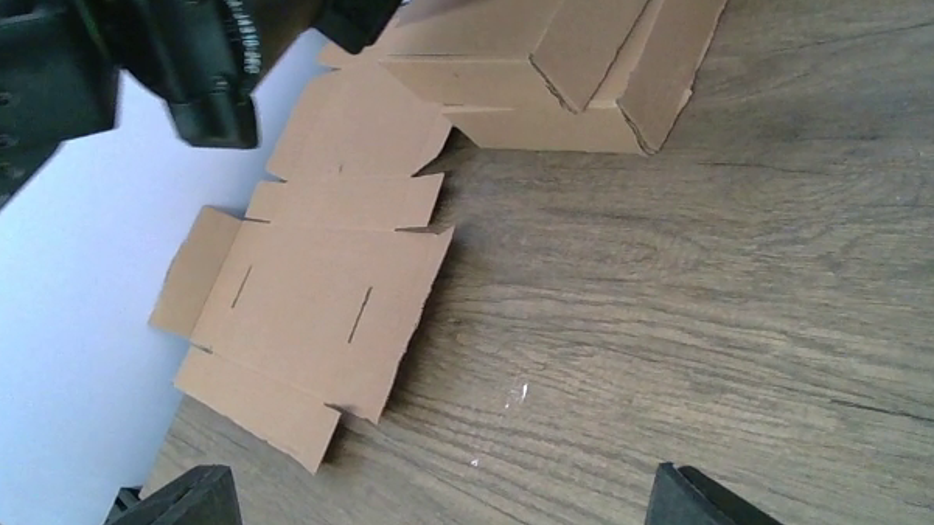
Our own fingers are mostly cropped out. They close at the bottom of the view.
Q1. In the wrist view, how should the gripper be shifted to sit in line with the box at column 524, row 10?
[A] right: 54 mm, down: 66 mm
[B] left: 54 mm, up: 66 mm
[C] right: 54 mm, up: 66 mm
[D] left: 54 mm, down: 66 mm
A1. C

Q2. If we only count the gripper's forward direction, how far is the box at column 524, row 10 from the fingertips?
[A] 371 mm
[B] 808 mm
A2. A

